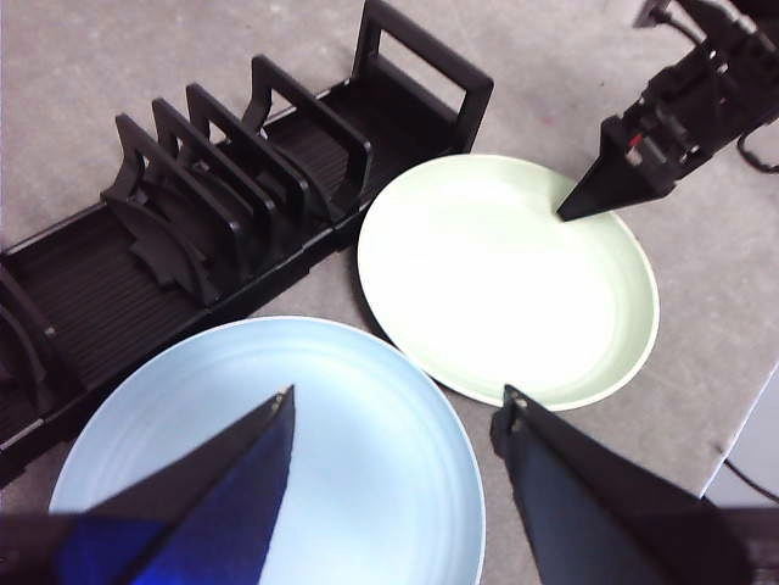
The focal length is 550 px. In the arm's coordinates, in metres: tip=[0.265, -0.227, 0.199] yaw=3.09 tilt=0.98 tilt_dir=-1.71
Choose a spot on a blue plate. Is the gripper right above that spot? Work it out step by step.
Blue plate: at (382, 506)
Going straight down, the gripper lands at: (355, 571)
Offset right in the picture: about 0.013 m
Offset up in the picture: about 0.031 m
Picture right, in the arm's axes = (cos(yaw), sin(yaw)) = (cos(3.09), sin(3.09)) = (-0.999, 0.052)
Picture up, in the arm's axes = (-sin(yaw), cos(yaw)) = (-0.052, -0.999)
Move = offset right * picture right + offset up * picture up = 0.013 * (-0.999, 0.052) + 0.031 * (-0.052, -0.999) = (-0.015, -0.030) m
Goal = tip + move = (0.265, -0.227) + (-0.015, -0.030) = (0.250, -0.257) m
Length of the move = sqrt((-0.015)^2 + (-0.030)^2) = 0.034 m
Lined up (within 0.02 m)? 0.034 >= 0.02, so no
